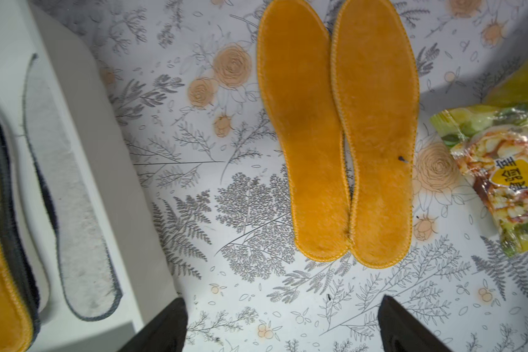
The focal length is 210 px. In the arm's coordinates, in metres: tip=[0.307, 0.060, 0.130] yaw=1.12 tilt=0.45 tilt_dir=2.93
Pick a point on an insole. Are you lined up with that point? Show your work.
Insole: at (293, 39)
Going straight down, the gripper lands at: (294, 240)
Gap right in the picture ≈ -0.002 m
Gap up in the picture ≈ 0.182 m
Picture right, in the arm's axes = (cos(yaw), sin(yaw)) = (cos(1.12), sin(1.12)) = (0.436, 0.900)
Picture up, in the arm's axes = (-sin(yaw), cos(yaw)) = (-0.900, 0.436)
Move = gap right × picture right + gap up × picture up = -0.002 × (0.436, 0.900) + 0.182 × (-0.900, 0.436) = (-0.165, 0.078) m
Target = tip + move = (0.307, 0.060) + (-0.165, 0.078) = (0.142, 0.138) m
Length of the move = √((-0.165)² + 0.078²) = 0.183 m
Lined up (within 0.02 m)? 0.183 ≥ 0.02, so no
